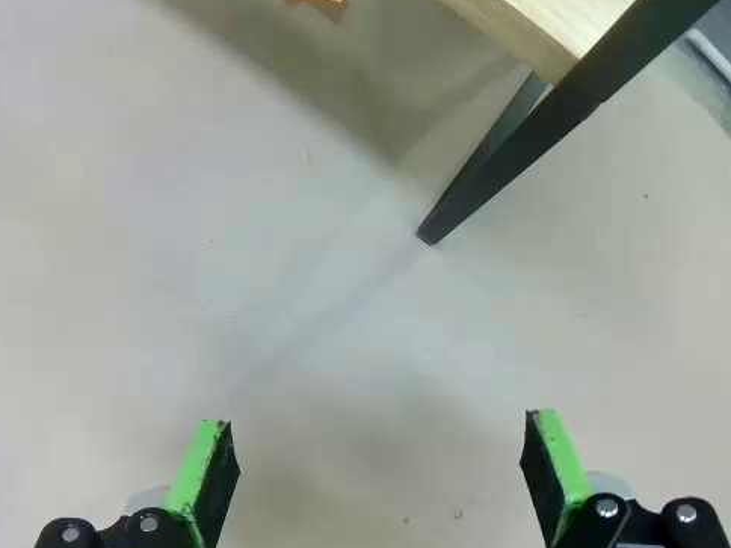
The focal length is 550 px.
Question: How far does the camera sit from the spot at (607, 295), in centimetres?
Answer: 28.1 cm.

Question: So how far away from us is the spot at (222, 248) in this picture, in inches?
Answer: 10.0 in.

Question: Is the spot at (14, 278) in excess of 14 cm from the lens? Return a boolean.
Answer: True

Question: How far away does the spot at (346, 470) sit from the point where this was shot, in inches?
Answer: 9.8 in.

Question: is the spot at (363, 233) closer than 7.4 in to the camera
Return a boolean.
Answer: False

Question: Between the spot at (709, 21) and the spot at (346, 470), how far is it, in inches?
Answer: 76.6 in.

